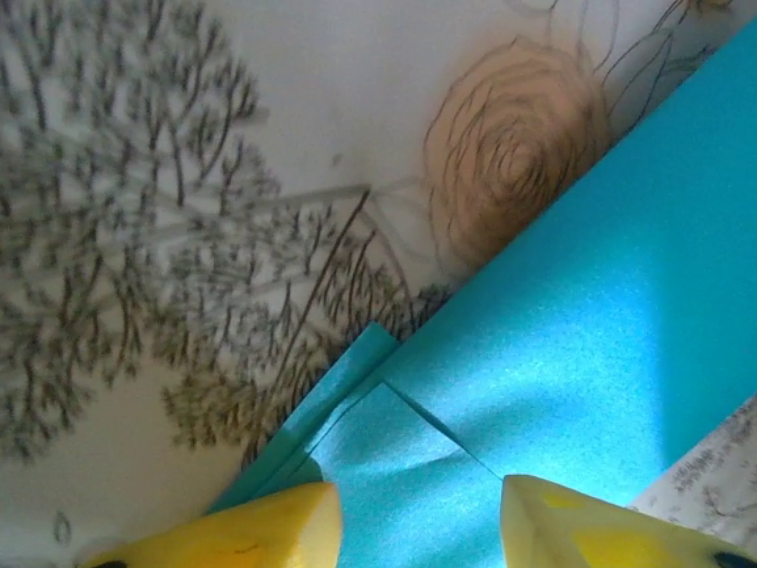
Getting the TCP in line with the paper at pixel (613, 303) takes 0.040 m to the right and 0.029 m up.
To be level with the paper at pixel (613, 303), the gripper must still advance 0.025 m.
